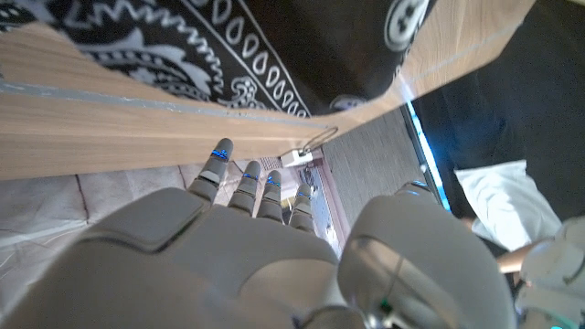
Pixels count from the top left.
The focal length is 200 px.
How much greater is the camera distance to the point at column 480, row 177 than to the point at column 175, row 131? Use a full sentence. The difference in camera distance, the point at column 480, row 177 minus the point at column 175, row 131, is 1144 millimeters.
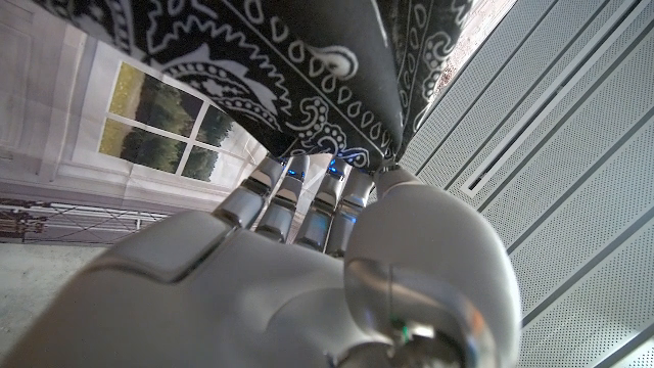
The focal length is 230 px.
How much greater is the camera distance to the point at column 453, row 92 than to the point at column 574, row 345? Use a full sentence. The difference in camera distance, the point at column 453, row 92 minus the point at column 574, row 345, is 461 millimeters.
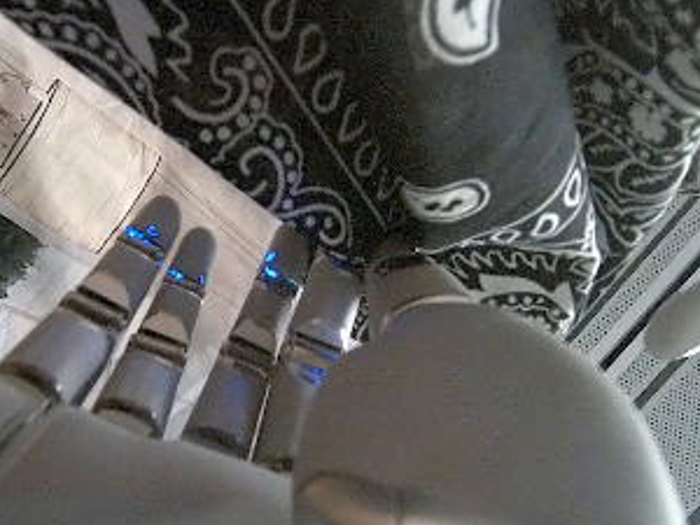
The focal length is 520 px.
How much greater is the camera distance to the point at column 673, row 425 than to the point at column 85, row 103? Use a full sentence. The difference in camera distance, the point at column 673, row 425 minus the point at column 85, row 103, is 759 millimeters.
